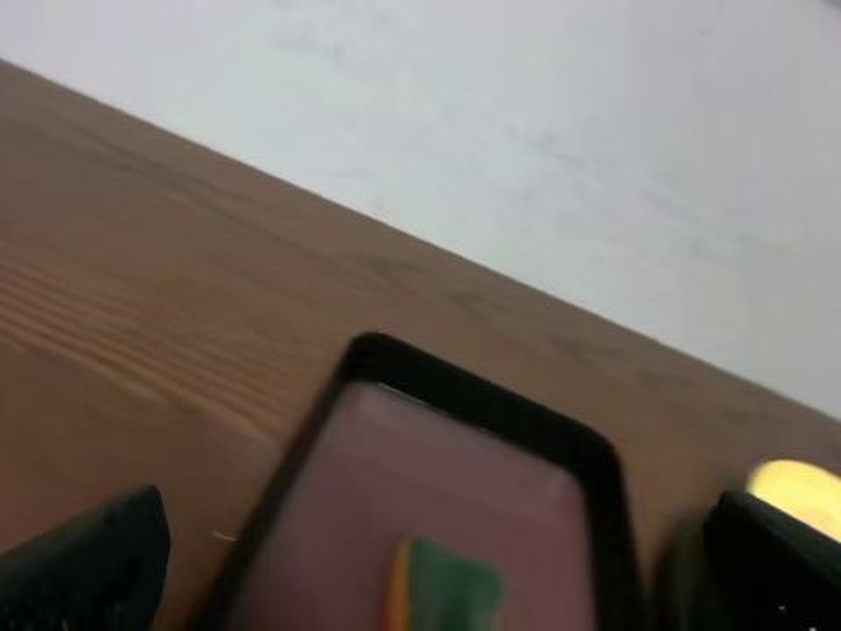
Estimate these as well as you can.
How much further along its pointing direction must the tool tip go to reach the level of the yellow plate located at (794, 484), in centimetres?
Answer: 26.1 cm
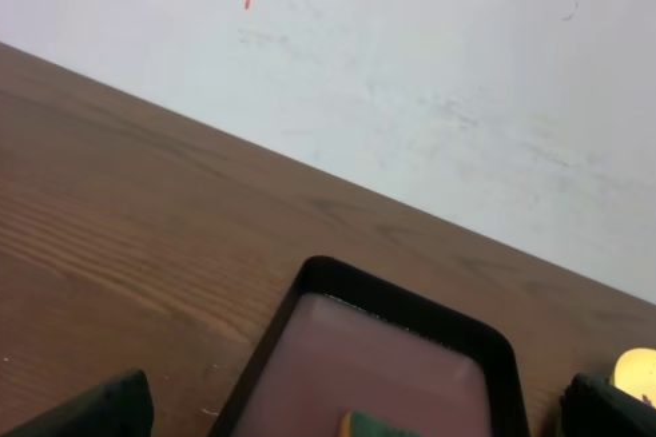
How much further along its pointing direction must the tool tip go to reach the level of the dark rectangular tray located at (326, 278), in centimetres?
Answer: 24.9 cm
